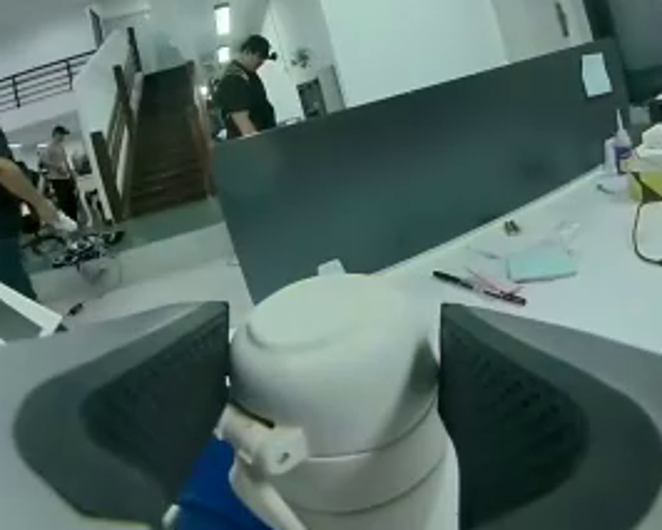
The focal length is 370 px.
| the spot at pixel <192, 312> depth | 0.100 metres |
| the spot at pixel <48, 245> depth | 3.615 metres |
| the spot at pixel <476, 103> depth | 0.522 metres |
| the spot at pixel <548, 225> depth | 0.549 metres |
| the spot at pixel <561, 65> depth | 0.545 metres |
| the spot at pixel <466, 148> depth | 0.544 metres |
